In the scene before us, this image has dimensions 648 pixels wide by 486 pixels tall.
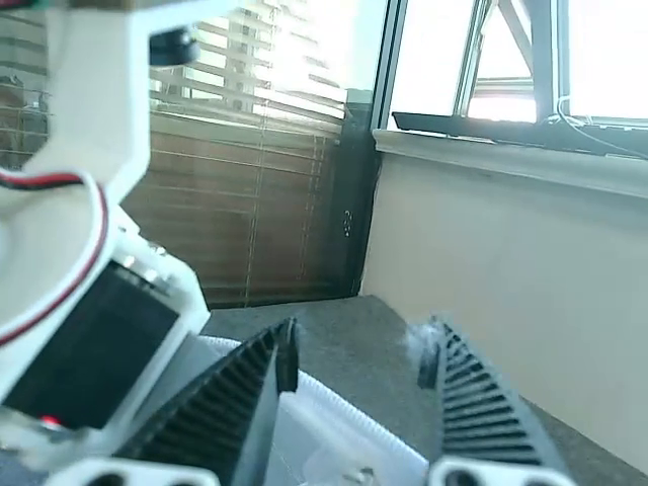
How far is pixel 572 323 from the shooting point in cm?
46.5

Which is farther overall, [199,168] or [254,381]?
[199,168]

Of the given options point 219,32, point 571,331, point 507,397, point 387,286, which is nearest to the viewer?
point 507,397

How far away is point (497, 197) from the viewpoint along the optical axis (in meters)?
0.532

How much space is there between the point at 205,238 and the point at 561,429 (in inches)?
18.88

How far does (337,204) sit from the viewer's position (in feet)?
2.327

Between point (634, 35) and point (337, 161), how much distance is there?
511 mm

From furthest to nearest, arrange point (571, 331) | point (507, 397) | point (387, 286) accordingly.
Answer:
point (387, 286)
point (571, 331)
point (507, 397)

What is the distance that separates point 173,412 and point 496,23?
855 mm

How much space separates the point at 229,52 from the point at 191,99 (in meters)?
0.079

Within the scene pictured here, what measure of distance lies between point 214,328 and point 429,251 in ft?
0.994

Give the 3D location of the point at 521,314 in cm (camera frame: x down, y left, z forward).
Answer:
(7.9, -20.7, 51.2)

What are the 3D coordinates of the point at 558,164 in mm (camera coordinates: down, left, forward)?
(-79, -221, 457)

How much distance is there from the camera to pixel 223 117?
1.966 feet

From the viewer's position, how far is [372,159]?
0.711 meters

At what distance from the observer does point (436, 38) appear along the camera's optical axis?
72.6 cm

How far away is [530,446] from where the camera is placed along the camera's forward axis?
0.081 meters

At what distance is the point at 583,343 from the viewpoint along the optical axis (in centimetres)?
45.7

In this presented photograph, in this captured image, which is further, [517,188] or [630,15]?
[630,15]

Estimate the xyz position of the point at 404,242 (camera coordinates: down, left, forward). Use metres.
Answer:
(-0.002, -0.099, 0.664)

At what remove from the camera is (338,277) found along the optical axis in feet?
2.441

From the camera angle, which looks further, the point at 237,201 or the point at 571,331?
the point at 237,201

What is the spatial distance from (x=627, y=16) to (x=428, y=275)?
534 millimetres
